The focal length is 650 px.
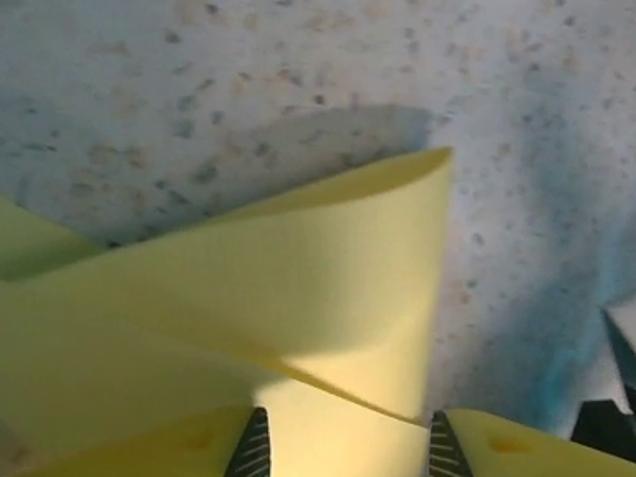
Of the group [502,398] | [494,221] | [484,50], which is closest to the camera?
[484,50]

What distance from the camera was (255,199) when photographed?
93 mm

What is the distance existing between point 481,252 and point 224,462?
82 millimetres

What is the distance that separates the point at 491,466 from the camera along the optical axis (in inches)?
2.81

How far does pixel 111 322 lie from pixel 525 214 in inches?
3.88

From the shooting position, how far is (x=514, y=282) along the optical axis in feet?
0.501

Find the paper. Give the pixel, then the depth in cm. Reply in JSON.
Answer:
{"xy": [242, 302], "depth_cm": 9.3}

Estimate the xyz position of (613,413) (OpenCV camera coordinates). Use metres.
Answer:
(0.075, 0.044, 0.162)

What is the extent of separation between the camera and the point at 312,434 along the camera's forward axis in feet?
0.371

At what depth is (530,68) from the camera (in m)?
0.127

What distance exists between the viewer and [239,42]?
8.2cm

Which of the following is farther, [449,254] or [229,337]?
[449,254]

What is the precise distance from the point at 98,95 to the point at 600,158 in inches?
5.13

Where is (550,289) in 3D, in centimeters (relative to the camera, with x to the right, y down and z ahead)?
(6.1, 1.3, 16.7)

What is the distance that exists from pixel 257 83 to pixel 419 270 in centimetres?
5.0

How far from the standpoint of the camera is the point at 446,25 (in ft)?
0.349

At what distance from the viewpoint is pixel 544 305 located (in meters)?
0.168

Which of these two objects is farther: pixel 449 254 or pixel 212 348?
pixel 449 254
